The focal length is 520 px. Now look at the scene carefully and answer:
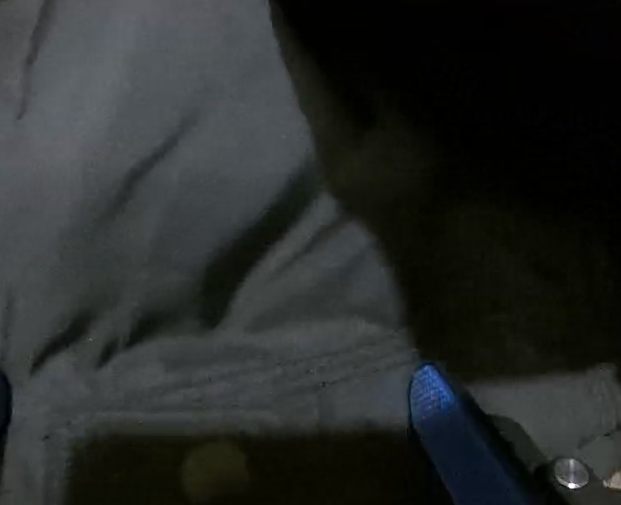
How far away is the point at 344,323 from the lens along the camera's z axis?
12.4 centimetres

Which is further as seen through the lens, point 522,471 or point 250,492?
point 250,492

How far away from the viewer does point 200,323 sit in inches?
4.50

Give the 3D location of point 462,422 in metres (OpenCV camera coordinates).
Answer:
(0.031, 0.033, 0.095)

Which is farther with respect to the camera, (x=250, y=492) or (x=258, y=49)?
(x=258, y=49)

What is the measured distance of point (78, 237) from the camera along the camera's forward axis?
105 mm

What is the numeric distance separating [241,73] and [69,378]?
0.088 meters

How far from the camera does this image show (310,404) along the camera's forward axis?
4.47 inches

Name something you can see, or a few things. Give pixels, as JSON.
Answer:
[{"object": "pants", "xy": [540, 114]}]

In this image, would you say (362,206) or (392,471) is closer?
(392,471)

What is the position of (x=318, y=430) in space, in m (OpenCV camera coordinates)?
(0.003, 0.040, 0.111)

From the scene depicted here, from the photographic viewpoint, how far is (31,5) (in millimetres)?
120

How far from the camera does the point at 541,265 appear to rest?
14.1 cm

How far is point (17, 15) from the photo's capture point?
11.7cm

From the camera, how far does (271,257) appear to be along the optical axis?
4.88 inches

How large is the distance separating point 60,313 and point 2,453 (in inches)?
1.35

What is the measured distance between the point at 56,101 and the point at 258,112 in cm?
5.2

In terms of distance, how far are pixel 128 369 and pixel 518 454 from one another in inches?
3.22
